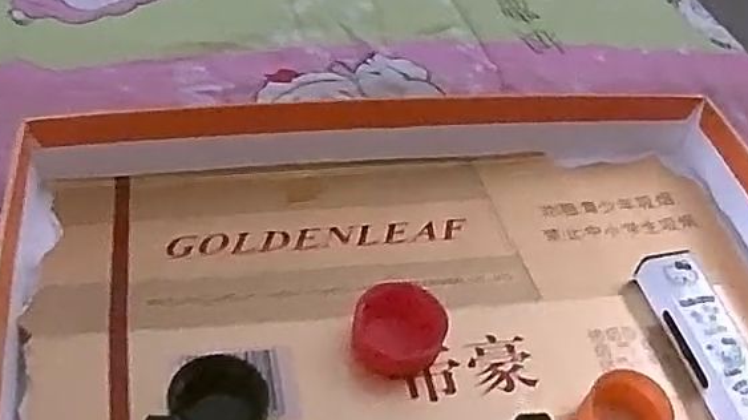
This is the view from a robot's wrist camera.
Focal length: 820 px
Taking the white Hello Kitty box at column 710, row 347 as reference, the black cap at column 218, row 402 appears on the left side in the photo.
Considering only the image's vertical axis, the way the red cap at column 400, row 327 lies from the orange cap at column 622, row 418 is up.
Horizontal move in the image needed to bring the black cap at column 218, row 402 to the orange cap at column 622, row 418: right.
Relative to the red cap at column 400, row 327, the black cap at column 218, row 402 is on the left in the image.
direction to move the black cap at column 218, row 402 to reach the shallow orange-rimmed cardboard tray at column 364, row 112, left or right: right
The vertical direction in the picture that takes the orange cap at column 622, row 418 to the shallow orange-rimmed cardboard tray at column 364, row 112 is up.
